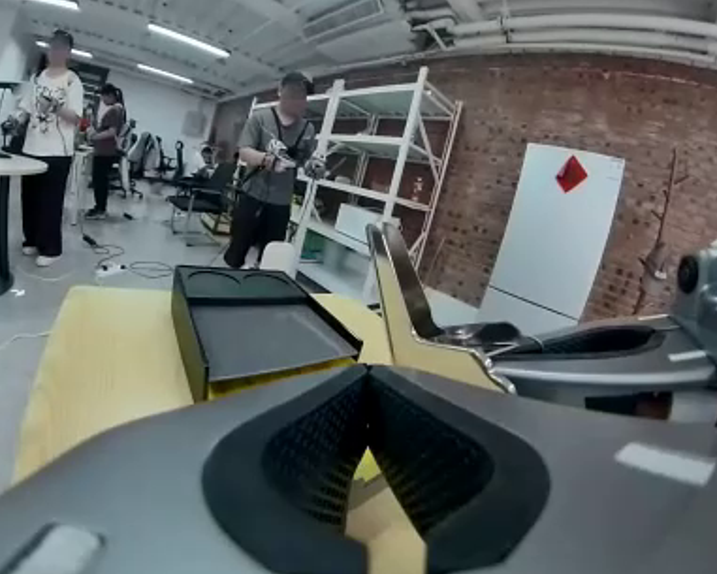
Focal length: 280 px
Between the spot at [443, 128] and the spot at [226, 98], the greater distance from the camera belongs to the spot at [226, 98].
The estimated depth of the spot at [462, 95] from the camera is 5.73 m.
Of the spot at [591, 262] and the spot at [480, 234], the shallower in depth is the spot at [591, 262].
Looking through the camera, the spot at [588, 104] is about 3.93 m away.
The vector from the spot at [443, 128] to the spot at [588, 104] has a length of 3.41 m.
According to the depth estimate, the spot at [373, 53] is 6.77 m from the camera.
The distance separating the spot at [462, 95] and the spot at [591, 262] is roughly 5.17 m.
